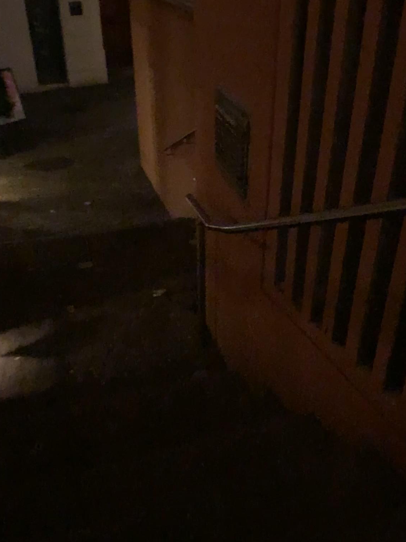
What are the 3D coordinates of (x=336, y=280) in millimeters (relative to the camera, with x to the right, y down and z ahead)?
(430, 30, 1823)

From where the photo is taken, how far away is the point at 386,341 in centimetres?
164

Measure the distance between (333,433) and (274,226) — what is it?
757 millimetres

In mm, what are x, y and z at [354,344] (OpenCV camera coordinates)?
(481, 232, 1782)

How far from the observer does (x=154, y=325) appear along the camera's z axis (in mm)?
3522

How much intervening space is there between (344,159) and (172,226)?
3.31 m

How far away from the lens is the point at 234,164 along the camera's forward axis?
2414 mm

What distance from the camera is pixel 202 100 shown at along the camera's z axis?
8.79 ft

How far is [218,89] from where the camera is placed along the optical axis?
252 centimetres

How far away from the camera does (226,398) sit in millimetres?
2502

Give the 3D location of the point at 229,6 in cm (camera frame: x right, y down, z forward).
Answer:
(10, -104, 225)

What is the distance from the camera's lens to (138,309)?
12.0 feet

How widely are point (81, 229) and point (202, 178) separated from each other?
2.19 metres

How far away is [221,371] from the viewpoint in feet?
9.66

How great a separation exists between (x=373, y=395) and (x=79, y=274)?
2.79m

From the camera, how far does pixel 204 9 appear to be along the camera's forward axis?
256 centimetres

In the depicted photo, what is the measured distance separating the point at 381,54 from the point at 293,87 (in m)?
0.41

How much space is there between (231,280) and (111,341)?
108cm
